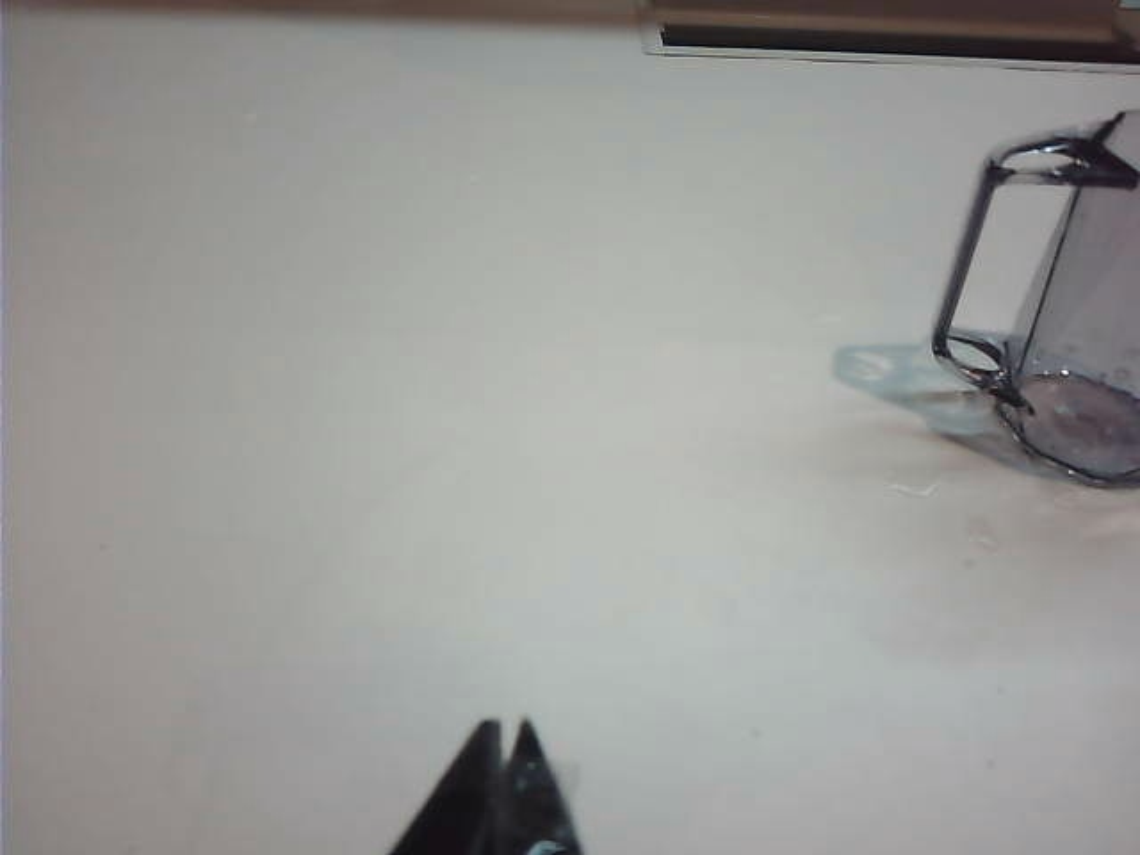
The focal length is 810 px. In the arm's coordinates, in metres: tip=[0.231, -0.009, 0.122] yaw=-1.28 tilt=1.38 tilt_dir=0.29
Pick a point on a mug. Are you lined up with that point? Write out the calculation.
Mug: at (1062, 374)
Going straight down, the gripper lands: below the picture
Offset right in the picture ≈ 0.164 m
Offset up in the picture ≈ 0.171 m
Picture right, in the arm's axes = (cos(yaw), sin(yaw)) = (cos(-1.28), sin(-1.28)) = (0.287, -0.958)
Picture up, in the arm's axes = (-sin(yaw), cos(yaw)) = (0.958, 0.287)
Move = offset right * picture right + offset up * picture up = 0.164 * (0.287, -0.958) + 0.171 * (0.958, 0.287) = (0.211, -0.108) m
New position = tip + move = (0.231, -0.009) + (0.211, -0.108) = (0.442, -0.117) m
Length of the move = sqrt(0.211^2 + (-0.108)^2) = 0.237 m
Lined up (within 0.02 m)? 0.237 >= 0.02, so no
